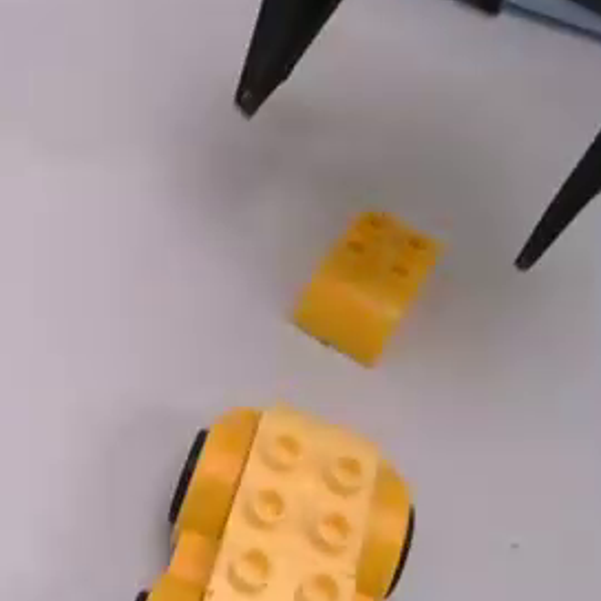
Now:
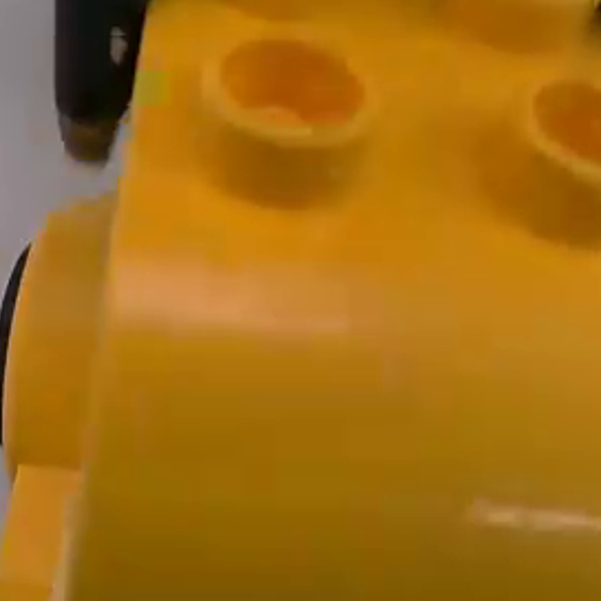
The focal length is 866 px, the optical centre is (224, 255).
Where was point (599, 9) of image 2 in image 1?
moved
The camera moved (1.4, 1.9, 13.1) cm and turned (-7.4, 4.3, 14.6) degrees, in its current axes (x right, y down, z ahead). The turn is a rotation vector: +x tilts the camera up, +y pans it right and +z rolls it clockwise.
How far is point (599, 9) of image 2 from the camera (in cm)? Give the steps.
Same point in image 1: it moved, so can't triangulate
Depth ≈ 6.4 cm
